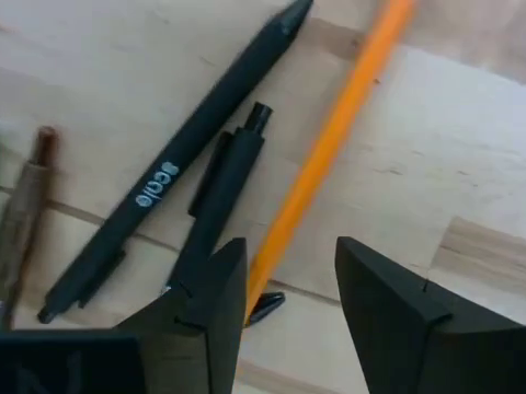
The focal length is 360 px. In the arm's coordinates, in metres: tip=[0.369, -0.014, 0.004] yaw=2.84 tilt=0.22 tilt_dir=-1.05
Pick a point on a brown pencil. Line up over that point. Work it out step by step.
Brown pencil: pixel (21, 220)
Spot straight below the gripper: (303, 241)
Offset right in the image ≈ -0.099 m
Offset up in the image ≈ 0.006 m
Image right, in the arm's axes = (cos(yaw), sin(yaw)) = (cos(2.84), sin(2.84)) = (-0.955, 0.297)
Image up, in the arm's axes = (-sin(yaw), cos(yaw)) = (-0.297, -0.955)
Move = offset right × image right + offset up × image up = -0.099 × (-0.955, 0.297) + 0.006 × (-0.297, -0.955) = (0.093, -0.035) m
New position = tip + move = (0.369, -0.014) + (0.093, -0.035) = (0.462, -0.049) m
Distance to move = √(0.093² + (-0.035)²) = 0.099 m
Lined up before moving (within 0.02 m)? 0.099 ≥ 0.02, so no
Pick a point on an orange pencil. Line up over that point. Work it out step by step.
Orange pencil: pixel (339, 131)
Spot straight below the gripper: (303, 241)
Offset right in the image ≈ 0.010 m
Offset up in the image ≈ 0.038 m
Image right, in the arm's axes = (cos(yaw), sin(yaw)) = (cos(2.84), sin(2.84)) = (-0.955, 0.297)
Image up, in the arm's axes = (-sin(yaw), cos(yaw)) = (-0.297, -0.955)
Move = offset right × image right + offset up × image up = 0.010 × (-0.955, 0.297) + 0.038 × (-0.297, -0.955) = (-0.021, -0.033) m
New position = tip + move = (0.369, -0.014) + (-0.021, -0.033) = (0.348, -0.047) m
Distance to move = √((-0.021)² + (-0.033)²) = 0.039 m
Lined up before moving (within 0.02 m)? 0.039 ≥ 0.02, so no
